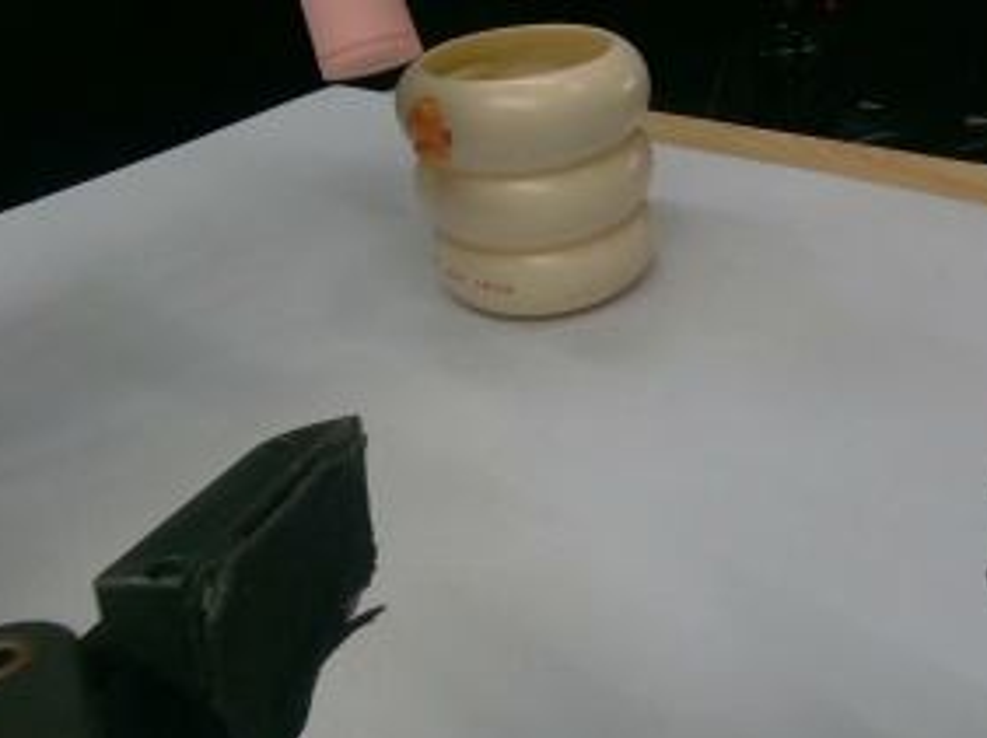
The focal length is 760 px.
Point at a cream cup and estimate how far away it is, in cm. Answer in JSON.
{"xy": [519, 96], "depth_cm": 26.6}
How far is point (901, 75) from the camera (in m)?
1.691
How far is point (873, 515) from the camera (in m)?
0.229
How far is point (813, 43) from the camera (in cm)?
176.4
